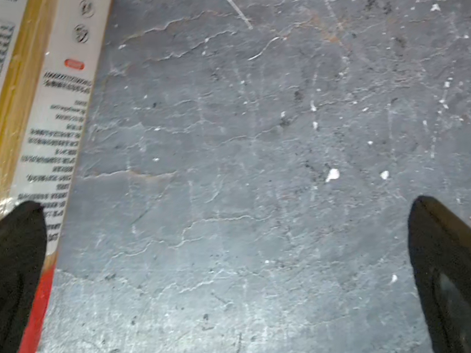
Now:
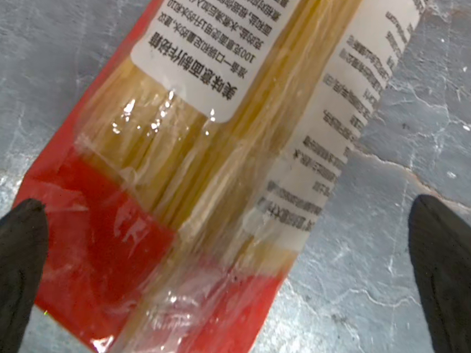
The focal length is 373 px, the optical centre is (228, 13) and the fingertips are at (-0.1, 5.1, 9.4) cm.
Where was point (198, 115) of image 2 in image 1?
out of view
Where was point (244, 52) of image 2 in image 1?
out of view
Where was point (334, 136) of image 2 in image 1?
[43, 184]
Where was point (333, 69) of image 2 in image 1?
[26, 151]
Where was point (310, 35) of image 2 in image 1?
[4, 141]
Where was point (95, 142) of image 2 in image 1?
out of view
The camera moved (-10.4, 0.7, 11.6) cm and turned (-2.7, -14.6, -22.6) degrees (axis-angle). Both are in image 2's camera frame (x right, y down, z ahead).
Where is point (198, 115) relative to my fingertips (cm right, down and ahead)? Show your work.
Same point in image 1: out of view, so can't triangulate
Depth by eye ~ 10.3 cm
Right of the camera ~ -0.8 cm
Down from the camera ~ 2.6 cm
Offset = (right, down, depth) - fingertips = (-0.8, 2.6, 10.3) - (-0.1, 5.1, 9.4) = (-0.7, -2.5, 0.9) cm
Between the fingers? no
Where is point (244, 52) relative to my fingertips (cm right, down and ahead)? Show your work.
Same point in image 1: out of view, so can't triangulate
Depth by eye ~ 10.6 cm
Right of the camera = (x - centre x) * depth / focal length = (244 - 228) * 10.6 / 373 = 0.5 cm
Down from the camera = (y - centre y) * depth / focal length = (52 - 13) * 10.6 / 373 = 1.1 cm
Offset = (right, down, depth) - fingertips = (0.5, 1.1, 10.6) - (-0.1, 5.1, 9.4) = (0.6, -4.0, 1.2) cm
Between the fingers? no
